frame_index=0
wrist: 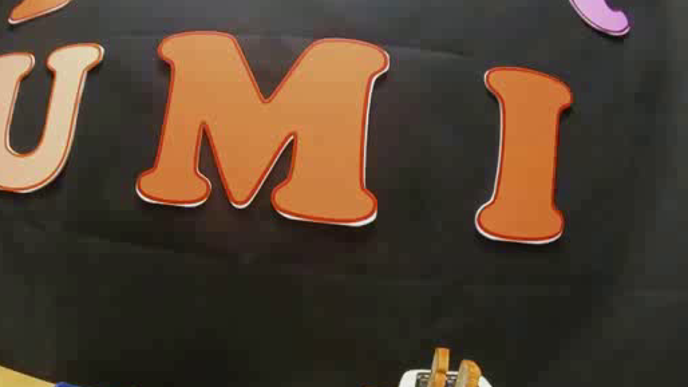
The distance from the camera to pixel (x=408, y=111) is 63.2 cm.
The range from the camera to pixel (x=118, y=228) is 59.9 cm.
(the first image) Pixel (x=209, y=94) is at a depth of 63.0 cm.
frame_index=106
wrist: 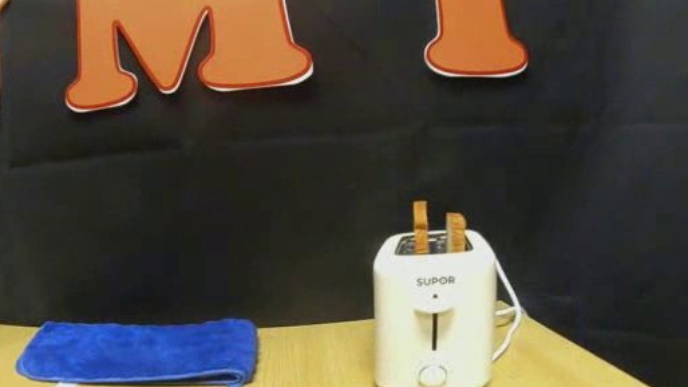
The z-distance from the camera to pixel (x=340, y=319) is 61.4 cm.
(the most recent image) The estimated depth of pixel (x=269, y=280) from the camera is 59.4 cm.
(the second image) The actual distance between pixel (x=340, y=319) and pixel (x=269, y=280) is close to 12.8 cm.
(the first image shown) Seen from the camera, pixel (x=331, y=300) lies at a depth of 60.7 cm.
